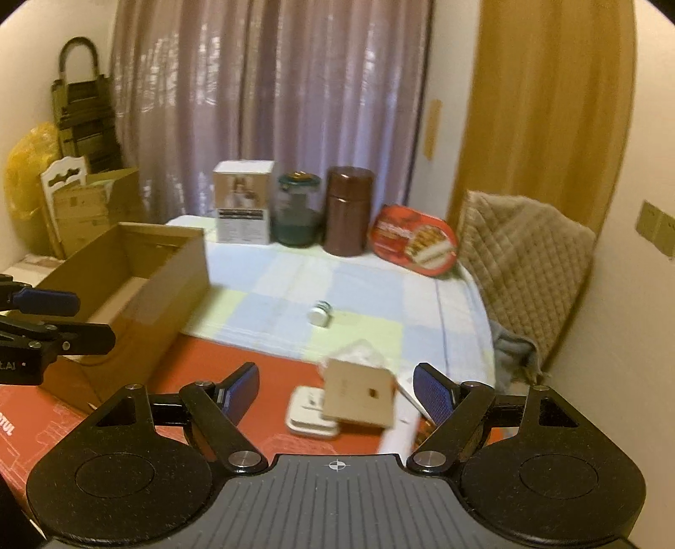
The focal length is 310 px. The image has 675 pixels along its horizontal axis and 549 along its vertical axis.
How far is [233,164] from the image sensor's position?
68.1 cm

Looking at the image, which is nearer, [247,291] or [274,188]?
[247,291]

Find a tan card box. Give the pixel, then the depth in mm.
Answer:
(359, 395), 374 mm

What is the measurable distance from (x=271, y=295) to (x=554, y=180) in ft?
2.492

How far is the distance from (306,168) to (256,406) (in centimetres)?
140.0

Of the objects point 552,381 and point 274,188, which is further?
point 552,381

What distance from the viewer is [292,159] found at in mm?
1527

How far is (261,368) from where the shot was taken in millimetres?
442

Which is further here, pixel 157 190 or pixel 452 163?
pixel 157 190

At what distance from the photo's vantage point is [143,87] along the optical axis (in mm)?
1320

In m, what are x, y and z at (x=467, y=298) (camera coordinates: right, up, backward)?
(0.274, -0.014, -0.630)

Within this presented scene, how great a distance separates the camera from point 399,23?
1.084 metres

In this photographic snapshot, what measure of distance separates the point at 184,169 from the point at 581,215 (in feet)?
6.308

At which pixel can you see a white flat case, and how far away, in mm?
(310,412), 355 mm

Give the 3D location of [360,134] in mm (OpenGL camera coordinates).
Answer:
(107, 755, -1380)

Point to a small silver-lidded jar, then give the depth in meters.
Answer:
(319, 313), 0.520 meters

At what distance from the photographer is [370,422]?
1.143ft

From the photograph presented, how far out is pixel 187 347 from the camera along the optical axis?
45.4 cm

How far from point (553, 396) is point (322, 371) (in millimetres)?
378

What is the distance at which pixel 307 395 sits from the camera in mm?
374
